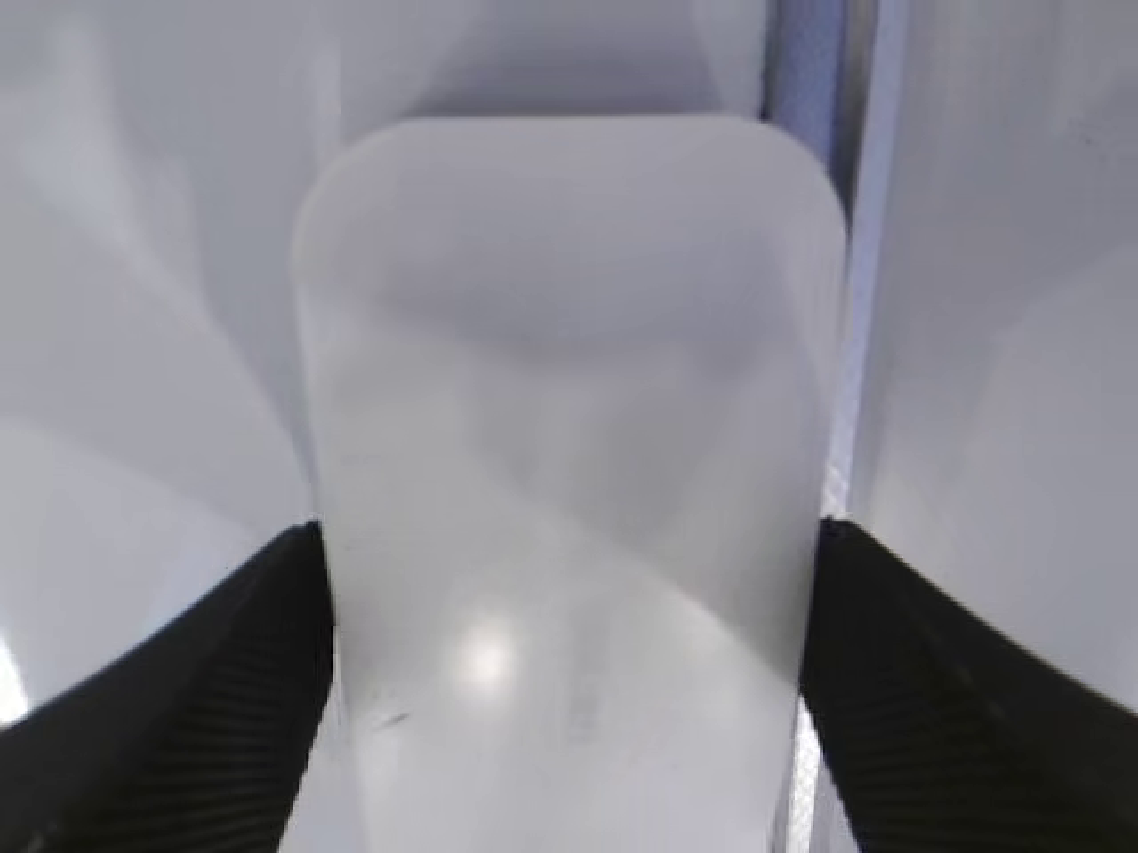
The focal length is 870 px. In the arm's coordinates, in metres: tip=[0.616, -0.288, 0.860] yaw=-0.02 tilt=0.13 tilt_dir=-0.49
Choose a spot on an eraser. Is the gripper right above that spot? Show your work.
Eraser: at (569, 393)
Where the gripper would land: (564, 576)
Offset right in the picture ≈ 0.000 m
Offset up in the picture ≈ 0.030 m
Picture right, in the arm's axes = (cos(yaw), sin(yaw)) = (cos(-0.02), sin(-0.02)) = (1.000, -0.020)
Picture up, in the arm's axes = (-sin(yaw), cos(yaw)) = (0.020, 1.000)
Move = offset right × picture right + offset up × picture up = 0.000 × (1.000, -0.020) + 0.030 × (0.020, 1.000) = (0.001, 0.030) m
Goal = tip + move = (0.616, -0.288) + (0.001, 0.030) = (0.617, -0.258) m
Length of the move = √(0.001² + 0.030²) = 0.030 m
Lined up (within 0.02 m)? 0.030 ≥ 0.02, so no
